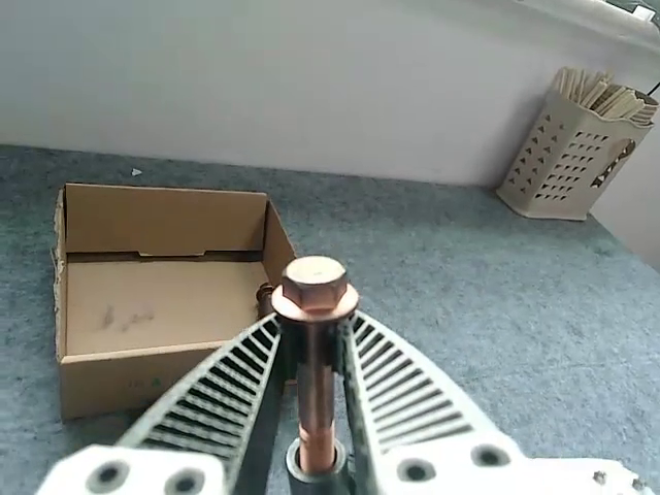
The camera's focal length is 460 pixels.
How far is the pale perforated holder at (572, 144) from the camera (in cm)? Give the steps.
True size: about 14.9 cm
Edges: (542, 216), (598, 115)
Size in pixels = sqrt((598 - 542)^2 + (216 - 115)^2) = 115 px
Depth = focal length * true size / size in pixels = 460 * 14.9 / 115 = 59.6 cm
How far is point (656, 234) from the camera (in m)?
0.94
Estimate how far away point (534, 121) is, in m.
0.64
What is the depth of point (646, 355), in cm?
47.3
